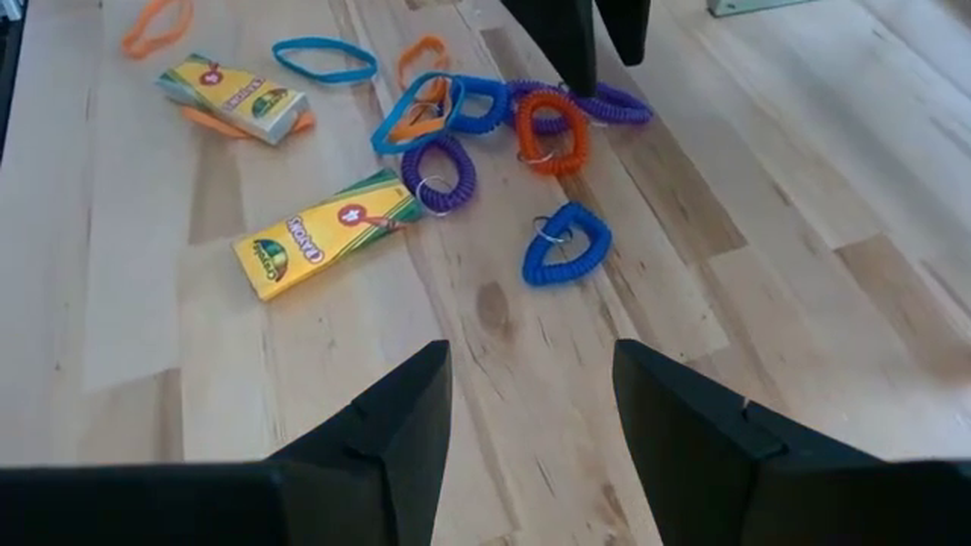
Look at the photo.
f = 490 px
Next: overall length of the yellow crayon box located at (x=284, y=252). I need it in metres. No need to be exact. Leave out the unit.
0.10
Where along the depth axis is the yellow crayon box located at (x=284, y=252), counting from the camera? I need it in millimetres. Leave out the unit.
256
